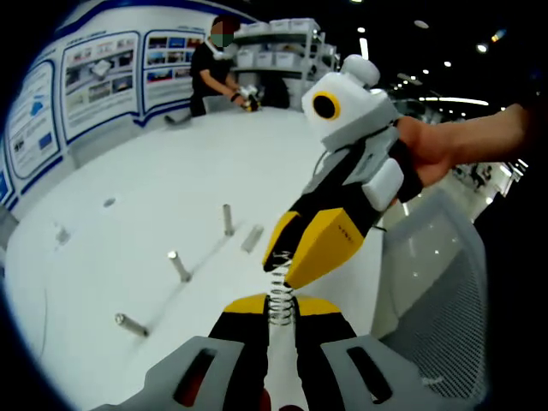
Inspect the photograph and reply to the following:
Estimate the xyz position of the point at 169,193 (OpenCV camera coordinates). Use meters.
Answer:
(-0.251, -0.037, 0.370)

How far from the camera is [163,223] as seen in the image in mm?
299

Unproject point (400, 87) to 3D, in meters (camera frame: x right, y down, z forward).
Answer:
(4.054, -4.013, 3.924)

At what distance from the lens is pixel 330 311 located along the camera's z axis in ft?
0.266

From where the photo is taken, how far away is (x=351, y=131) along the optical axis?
135mm

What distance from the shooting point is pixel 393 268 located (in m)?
0.266

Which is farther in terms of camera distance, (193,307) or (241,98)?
(241,98)

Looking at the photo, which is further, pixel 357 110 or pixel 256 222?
pixel 256 222

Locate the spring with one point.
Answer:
(281, 287)

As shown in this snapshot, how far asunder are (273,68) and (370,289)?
2413 millimetres

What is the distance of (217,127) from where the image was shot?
847 mm

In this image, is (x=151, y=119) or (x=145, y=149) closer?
(x=145, y=149)

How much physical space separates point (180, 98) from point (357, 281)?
2.659 meters

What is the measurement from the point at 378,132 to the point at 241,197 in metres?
0.310

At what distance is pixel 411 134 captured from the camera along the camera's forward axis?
0.390ft

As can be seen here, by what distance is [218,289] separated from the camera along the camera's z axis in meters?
0.219

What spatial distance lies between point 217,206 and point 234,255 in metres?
0.127

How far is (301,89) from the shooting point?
186.4 centimetres
